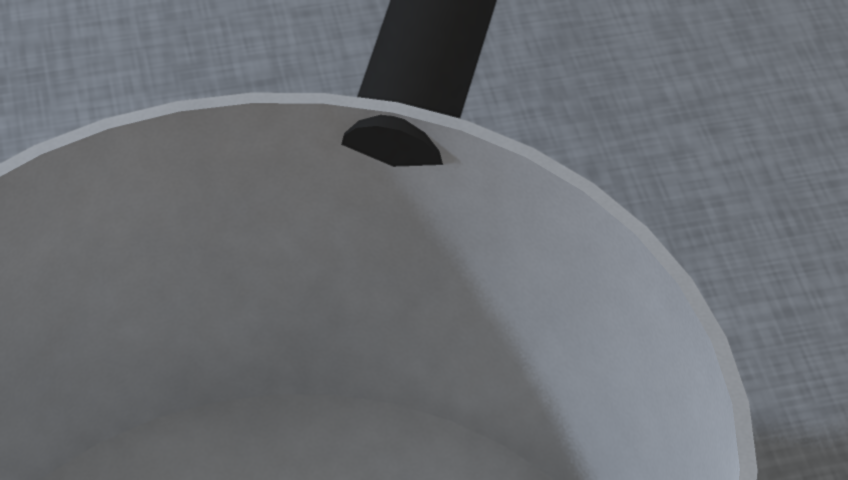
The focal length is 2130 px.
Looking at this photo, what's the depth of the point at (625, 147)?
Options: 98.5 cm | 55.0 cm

55.0 cm

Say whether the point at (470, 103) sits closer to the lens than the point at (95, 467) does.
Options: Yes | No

No

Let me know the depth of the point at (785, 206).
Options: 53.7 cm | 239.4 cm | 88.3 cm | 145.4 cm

53.7 cm

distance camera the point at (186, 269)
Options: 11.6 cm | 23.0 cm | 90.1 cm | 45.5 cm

45.5 cm

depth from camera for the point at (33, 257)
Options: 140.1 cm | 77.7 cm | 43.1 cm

43.1 cm

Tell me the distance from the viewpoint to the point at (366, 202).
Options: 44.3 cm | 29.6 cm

44.3 cm

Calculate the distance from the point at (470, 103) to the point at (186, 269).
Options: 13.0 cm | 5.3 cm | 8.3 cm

13.0 cm

